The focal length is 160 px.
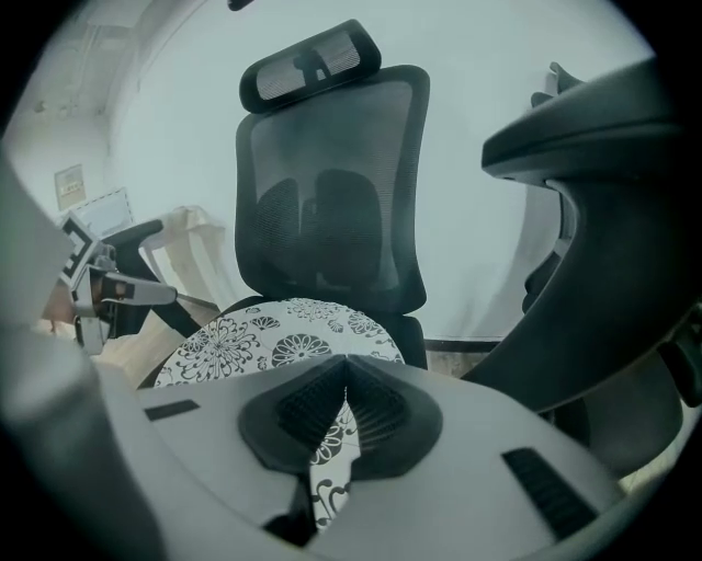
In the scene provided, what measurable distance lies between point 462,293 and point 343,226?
1.608 ft

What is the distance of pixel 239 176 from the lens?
36.7 cm

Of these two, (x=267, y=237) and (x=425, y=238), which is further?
(x=425, y=238)

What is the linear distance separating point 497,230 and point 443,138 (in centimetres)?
30.7

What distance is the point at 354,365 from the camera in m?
0.093

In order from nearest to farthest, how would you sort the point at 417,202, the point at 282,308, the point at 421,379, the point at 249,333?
the point at 421,379, the point at 249,333, the point at 282,308, the point at 417,202

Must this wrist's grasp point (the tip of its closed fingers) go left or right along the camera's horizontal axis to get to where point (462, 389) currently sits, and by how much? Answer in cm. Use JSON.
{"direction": "right", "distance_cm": 6.0}

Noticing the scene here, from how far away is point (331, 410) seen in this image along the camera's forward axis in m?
0.089

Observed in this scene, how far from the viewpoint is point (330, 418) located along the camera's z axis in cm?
8.8

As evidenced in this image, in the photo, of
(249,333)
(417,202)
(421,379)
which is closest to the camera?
(421,379)

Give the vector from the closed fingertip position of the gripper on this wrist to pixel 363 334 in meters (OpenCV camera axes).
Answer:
(0.029, 0.039, 0.150)

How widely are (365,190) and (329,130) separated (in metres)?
0.171

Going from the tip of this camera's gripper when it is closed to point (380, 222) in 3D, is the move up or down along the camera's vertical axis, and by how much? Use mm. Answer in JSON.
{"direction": "up", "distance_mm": 151}

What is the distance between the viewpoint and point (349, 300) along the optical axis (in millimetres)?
368

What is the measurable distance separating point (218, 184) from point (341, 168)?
2.022ft

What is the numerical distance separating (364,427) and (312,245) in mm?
323

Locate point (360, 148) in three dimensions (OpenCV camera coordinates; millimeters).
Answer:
(21, -249, 274)

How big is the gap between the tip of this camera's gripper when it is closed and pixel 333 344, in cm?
15.5

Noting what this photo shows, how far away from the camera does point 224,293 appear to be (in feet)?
2.911

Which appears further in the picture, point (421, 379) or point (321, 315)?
point (321, 315)

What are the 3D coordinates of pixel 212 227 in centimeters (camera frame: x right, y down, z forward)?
(-60.9, -22.1, 59.7)

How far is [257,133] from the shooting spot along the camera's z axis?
337mm

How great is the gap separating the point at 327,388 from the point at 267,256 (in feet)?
1.240

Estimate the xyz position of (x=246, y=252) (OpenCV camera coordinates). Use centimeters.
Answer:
(-27.4, -6.5, 39.8)

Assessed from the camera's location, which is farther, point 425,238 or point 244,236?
point 425,238

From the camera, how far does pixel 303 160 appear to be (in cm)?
31.2

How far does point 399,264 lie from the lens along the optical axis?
0.978 ft
